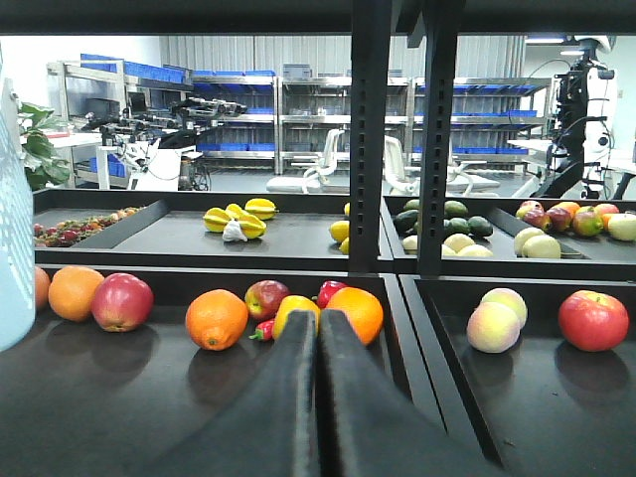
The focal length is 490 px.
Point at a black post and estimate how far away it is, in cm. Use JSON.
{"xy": [372, 14], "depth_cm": 80.9}
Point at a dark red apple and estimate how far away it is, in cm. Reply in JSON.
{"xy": [263, 297], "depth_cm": 81.4}
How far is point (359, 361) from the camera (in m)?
0.09
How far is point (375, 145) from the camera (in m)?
0.86
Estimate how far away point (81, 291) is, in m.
0.83
